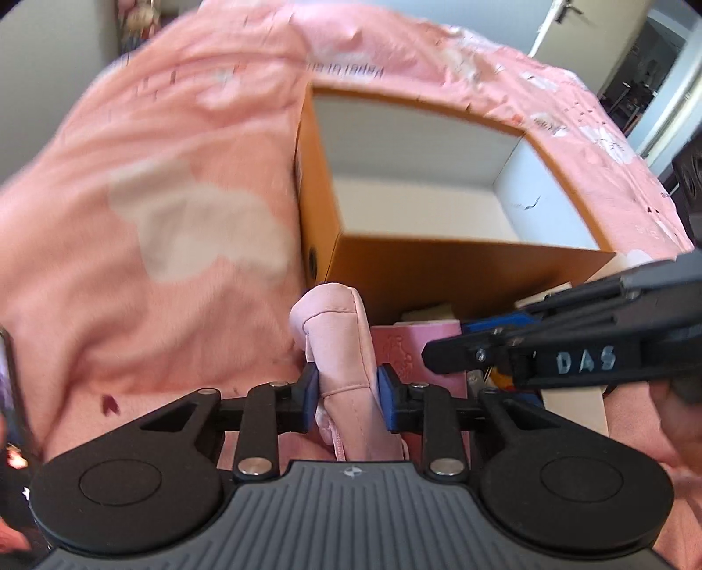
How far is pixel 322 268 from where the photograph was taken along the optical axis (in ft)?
0.695

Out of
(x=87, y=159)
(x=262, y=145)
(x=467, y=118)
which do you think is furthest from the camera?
(x=467, y=118)

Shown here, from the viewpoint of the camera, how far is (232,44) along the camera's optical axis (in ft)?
1.503

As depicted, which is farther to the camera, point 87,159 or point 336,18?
point 336,18

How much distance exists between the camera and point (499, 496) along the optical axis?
0.160 feet

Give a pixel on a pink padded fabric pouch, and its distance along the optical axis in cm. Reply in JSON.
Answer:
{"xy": [338, 346], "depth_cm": 14.5}

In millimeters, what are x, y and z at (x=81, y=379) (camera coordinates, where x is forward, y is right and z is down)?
(116, -132, 42)

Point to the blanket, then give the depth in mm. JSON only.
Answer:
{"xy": [153, 197], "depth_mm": 191}

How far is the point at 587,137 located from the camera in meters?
0.677

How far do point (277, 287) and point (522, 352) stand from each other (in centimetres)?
17.6

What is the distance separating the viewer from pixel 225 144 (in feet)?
0.886

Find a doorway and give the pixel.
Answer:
(649, 65)

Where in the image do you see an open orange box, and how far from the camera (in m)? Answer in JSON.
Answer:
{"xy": [461, 272], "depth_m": 0.228}

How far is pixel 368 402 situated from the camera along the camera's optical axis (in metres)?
0.134

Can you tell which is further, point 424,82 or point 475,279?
point 424,82

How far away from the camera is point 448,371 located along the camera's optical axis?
0.158 metres

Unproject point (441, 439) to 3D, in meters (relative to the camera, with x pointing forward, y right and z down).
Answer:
(0.070, 0.021, 0.034)

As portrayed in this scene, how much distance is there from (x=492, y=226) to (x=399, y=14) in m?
0.608

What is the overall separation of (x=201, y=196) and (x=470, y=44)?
47.97 inches

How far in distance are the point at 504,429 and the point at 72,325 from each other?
18.4cm

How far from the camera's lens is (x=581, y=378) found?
0.312 ft
